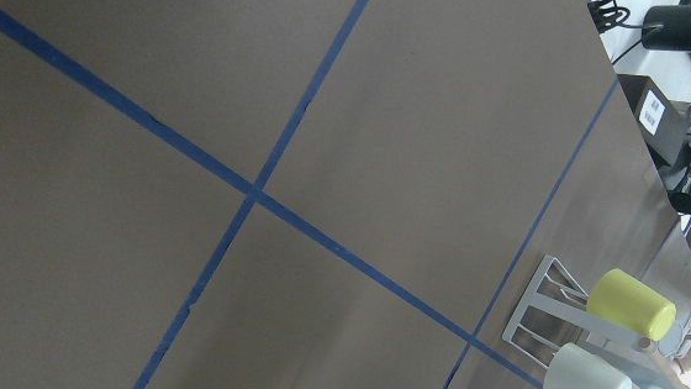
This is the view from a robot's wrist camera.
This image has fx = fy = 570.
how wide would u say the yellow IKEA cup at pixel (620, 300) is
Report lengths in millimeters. Approximately 60 mm.
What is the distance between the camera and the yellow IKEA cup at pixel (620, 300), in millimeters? Approximately 709 mm.
